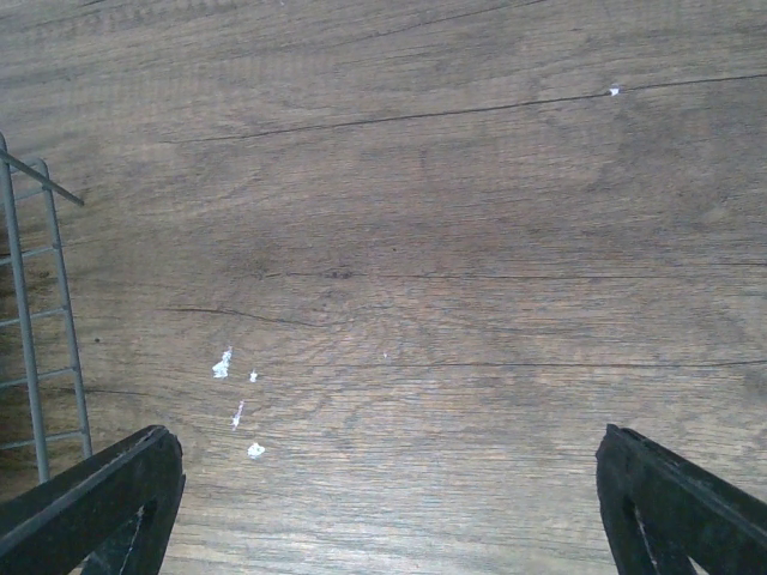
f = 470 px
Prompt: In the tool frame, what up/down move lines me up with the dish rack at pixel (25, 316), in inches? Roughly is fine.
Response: down: 1

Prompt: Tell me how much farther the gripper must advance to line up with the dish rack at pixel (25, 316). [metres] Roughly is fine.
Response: 0.10

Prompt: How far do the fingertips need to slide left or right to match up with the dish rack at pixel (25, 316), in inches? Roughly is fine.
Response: left: 6

